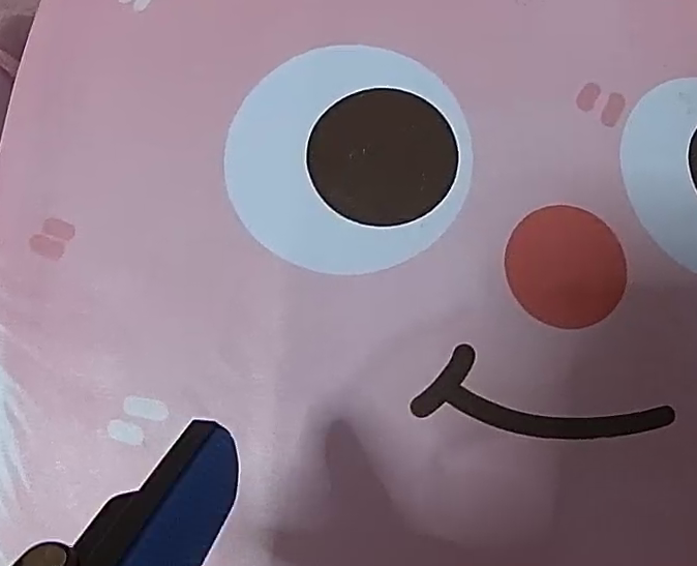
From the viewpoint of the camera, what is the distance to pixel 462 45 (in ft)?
0.588

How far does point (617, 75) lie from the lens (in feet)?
0.578

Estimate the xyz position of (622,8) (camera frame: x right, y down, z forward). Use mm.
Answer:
(87, -91, 182)

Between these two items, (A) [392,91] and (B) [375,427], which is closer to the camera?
(B) [375,427]

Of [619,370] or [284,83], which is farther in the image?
[284,83]

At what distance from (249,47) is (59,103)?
0.063 metres

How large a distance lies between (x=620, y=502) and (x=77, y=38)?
0.213m

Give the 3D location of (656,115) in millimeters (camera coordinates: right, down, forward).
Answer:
(92, -51, 173)

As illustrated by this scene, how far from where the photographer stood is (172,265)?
0.166m

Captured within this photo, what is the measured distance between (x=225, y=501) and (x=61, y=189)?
106 millimetres

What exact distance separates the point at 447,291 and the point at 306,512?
0.067m

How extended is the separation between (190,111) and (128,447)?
9.4 centimetres

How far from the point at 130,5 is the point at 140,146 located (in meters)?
0.053

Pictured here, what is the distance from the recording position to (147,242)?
168mm

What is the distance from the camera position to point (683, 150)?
17.0cm

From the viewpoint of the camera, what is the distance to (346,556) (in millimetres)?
148

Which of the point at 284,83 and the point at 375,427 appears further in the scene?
the point at 284,83

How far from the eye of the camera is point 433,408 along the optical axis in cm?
15.6

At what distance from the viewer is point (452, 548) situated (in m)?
0.147

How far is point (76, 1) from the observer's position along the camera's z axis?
189 mm

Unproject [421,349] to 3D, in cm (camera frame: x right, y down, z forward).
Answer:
(1.8, 1.7, 15.9)
